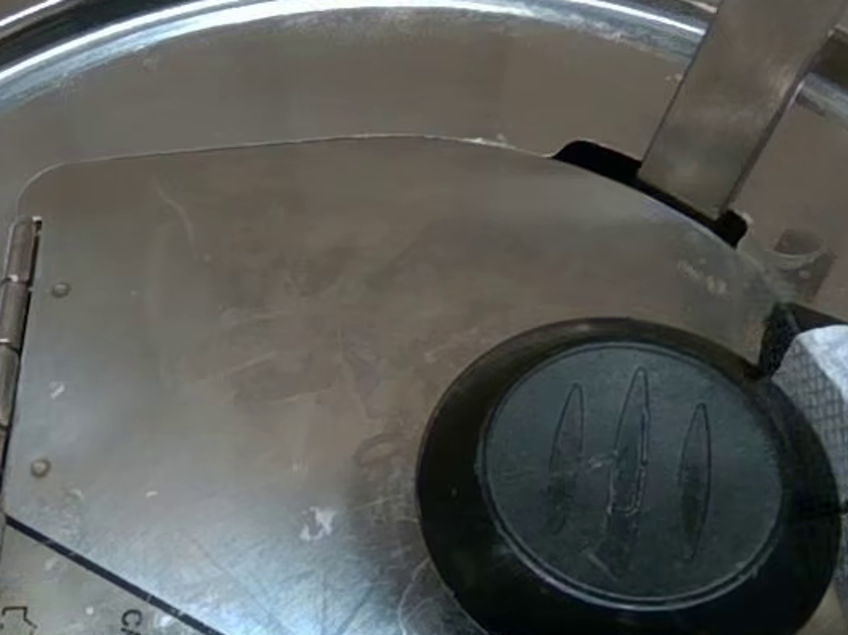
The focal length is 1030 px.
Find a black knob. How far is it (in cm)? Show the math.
Position in the image: (628, 495)
Edge pixels: (421, 507), (836, 507)
Apparent size = 836 - 421 = 415 px
Actual size: about 4.1 cm
Depth = focal length * actual size / apparent size = 1030 * 4.1 / 415 = 10.2 cm
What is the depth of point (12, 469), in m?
0.131
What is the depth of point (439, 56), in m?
0.172
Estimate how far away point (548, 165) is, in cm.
15.0
